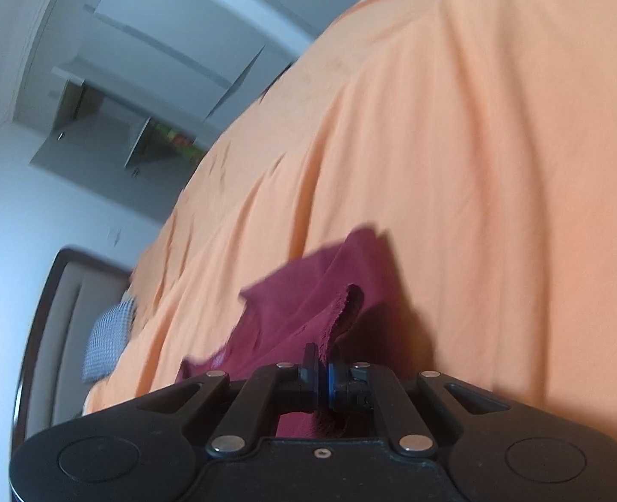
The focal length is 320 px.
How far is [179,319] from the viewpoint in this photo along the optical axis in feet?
1.52

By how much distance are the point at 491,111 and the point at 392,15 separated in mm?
679

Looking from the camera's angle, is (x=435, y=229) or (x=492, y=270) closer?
(x=492, y=270)

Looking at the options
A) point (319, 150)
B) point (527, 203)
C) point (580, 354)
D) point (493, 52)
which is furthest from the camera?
point (319, 150)

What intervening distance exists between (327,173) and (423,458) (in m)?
0.27

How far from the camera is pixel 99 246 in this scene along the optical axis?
2195mm

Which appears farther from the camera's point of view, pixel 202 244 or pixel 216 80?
pixel 216 80

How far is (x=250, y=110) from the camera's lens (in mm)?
1171

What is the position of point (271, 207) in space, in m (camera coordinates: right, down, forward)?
(-0.042, -0.049, 0.355)

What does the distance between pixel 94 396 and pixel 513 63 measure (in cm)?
124.5

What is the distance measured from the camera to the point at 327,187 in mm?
288

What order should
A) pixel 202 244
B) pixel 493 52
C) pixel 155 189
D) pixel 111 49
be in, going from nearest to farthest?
1. pixel 493 52
2. pixel 202 244
3. pixel 111 49
4. pixel 155 189

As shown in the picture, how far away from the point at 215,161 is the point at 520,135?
4.043 feet

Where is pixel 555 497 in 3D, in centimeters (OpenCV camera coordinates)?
(4.1, 4.1, 2.9)

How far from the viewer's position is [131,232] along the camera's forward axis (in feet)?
8.16

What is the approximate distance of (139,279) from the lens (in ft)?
5.41

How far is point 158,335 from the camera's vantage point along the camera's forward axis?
1.654ft

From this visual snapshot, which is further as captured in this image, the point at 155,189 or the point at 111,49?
the point at 155,189

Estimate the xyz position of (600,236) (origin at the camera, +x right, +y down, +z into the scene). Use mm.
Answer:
(138, -10, 104)

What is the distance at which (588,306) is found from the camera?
0.10m

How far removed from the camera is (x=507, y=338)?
0.13m

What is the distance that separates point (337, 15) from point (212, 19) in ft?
2.90

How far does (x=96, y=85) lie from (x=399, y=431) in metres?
2.66
